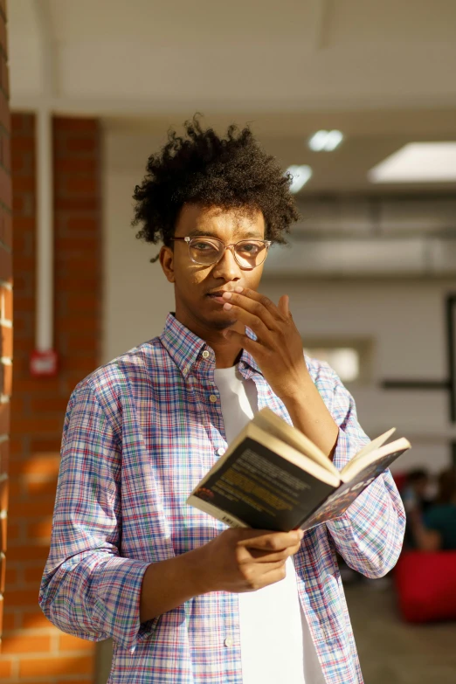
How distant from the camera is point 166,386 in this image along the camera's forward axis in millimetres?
1295

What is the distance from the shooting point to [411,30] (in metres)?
2.97

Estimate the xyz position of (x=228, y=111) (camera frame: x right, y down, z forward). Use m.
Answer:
(0.00, -0.97, 2.99)

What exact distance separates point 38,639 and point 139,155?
2.99 metres

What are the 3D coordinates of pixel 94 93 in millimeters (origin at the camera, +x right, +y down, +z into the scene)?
(-554, -1032, 2949)

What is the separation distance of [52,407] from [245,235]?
1.84 metres

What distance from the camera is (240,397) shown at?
1345 mm

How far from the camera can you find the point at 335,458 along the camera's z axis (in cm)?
118

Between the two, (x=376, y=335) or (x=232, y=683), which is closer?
(x=232, y=683)

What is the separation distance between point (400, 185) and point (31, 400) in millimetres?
4230

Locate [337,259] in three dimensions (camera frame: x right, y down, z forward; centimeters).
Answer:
(99, -75, 638)

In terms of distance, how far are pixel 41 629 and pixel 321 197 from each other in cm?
455

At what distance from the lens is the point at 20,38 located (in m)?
2.89

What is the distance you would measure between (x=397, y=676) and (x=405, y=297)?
4111 mm

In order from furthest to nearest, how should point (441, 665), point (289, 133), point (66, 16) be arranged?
point (441, 665)
point (289, 133)
point (66, 16)

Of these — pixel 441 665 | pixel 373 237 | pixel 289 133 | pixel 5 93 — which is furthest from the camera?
pixel 373 237

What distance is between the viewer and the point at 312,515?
1010 mm

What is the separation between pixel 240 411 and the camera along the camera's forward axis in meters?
1.32

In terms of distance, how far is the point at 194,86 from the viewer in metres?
2.99

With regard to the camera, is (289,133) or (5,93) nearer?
(5,93)

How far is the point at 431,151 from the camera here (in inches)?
225

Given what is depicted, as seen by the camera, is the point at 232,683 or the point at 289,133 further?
the point at 289,133

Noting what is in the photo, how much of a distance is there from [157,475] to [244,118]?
223 centimetres
